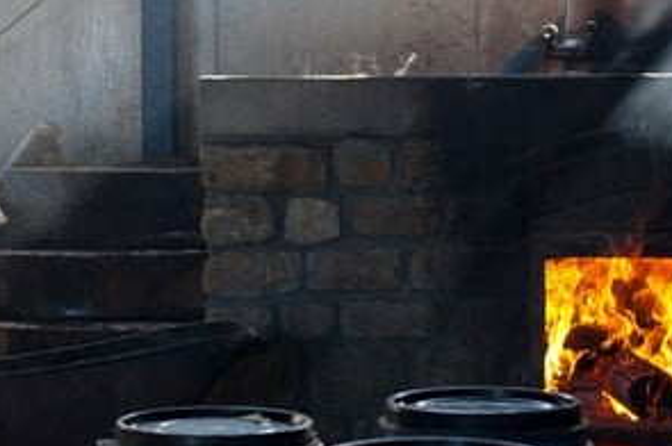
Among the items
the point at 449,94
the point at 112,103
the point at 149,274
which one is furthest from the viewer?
the point at 112,103

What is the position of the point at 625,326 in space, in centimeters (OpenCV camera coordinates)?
(113, 41, 562)

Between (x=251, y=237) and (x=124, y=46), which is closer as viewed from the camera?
(x=251, y=237)

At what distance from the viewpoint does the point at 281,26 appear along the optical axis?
10.1 meters

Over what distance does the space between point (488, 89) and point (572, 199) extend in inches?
18.9

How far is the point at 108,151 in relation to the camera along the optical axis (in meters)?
10.1

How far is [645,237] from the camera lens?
5056 millimetres

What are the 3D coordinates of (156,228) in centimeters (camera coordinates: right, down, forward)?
(-99, 3, 812)

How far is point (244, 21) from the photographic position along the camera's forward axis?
10.1 meters

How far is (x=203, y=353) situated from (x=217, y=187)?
74 cm

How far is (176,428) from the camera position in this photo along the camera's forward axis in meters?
3.60

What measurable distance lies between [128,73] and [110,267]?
118 inches

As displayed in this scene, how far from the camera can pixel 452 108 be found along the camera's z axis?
5010 mm

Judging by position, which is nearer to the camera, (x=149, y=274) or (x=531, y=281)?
(x=531, y=281)

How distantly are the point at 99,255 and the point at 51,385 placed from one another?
9.53 ft

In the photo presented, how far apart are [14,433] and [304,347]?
107 centimetres

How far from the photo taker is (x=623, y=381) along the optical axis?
18.0 feet

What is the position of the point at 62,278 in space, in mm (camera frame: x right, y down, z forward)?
(-1371, 281, 7416)

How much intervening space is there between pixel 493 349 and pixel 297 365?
69cm

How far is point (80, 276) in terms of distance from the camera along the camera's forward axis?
7.40 m

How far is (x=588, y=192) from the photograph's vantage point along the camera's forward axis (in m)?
5.01

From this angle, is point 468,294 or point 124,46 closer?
point 468,294

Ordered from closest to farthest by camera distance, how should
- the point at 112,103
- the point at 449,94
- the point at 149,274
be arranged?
1. the point at 449,94
2. the point at 149,274
3. the point at 112,103
